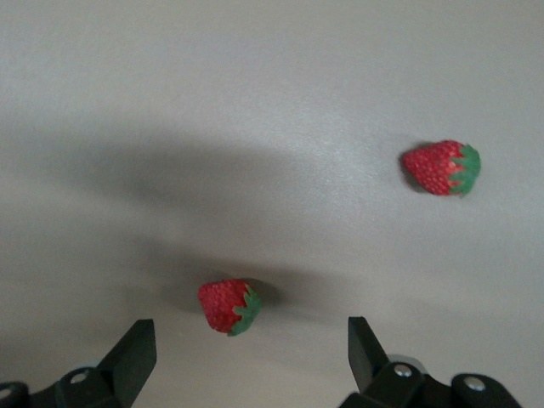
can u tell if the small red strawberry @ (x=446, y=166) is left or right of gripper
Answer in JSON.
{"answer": "right"}
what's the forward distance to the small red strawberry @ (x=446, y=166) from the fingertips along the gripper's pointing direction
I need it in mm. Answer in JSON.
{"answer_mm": 16}
